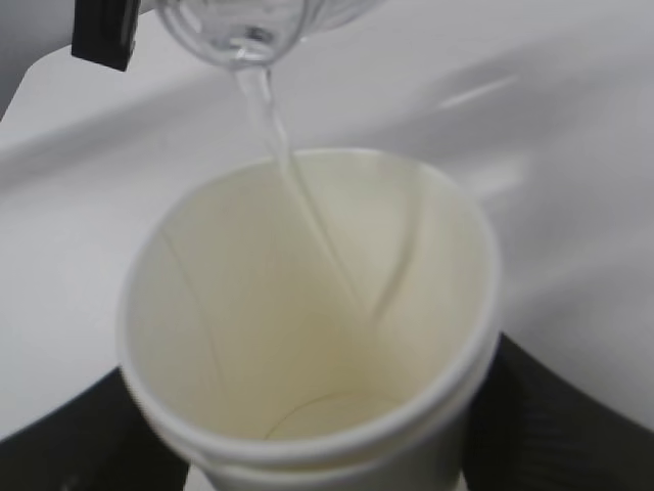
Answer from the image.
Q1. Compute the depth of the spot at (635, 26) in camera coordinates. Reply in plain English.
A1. The distance from the camera to the spot at (635, 26) is 0.306 m.

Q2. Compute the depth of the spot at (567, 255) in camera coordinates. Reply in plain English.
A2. The distance from the camera to the spot at (567, 255) is 0.208 m.

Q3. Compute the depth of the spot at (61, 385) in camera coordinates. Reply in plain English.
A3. The distance from the camera to the spot at (61, 385) is 0.246 m.

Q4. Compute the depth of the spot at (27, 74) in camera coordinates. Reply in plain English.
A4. The distance from the camera to the spot at (27, 74) is 0.623 m.

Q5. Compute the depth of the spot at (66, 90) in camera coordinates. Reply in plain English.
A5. The distance from the camera to the spot at (66, 90) is 0.537 m.

